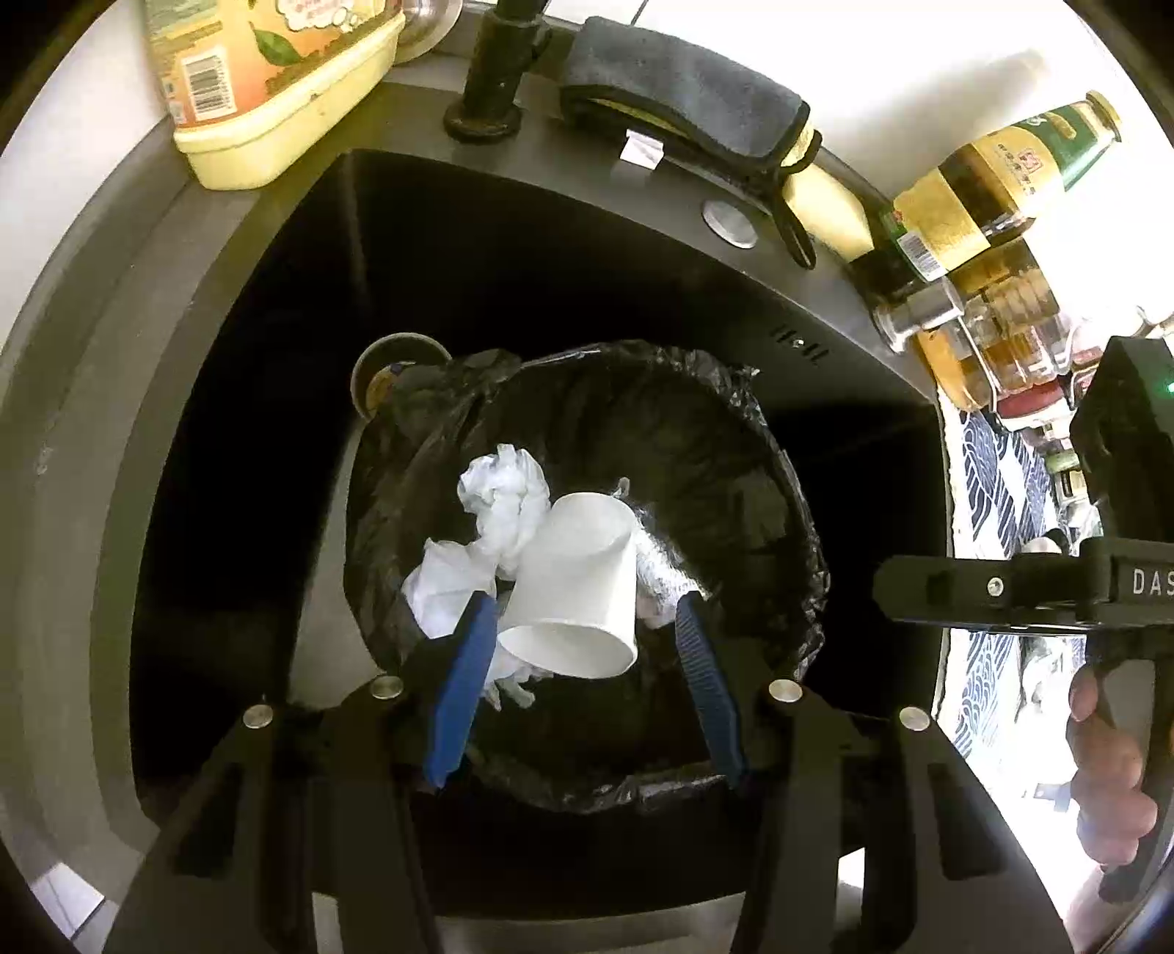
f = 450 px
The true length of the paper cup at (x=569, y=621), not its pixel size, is 4.0 in.
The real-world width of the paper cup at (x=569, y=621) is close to 2.4 in.
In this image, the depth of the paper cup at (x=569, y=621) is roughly 8.0 in.
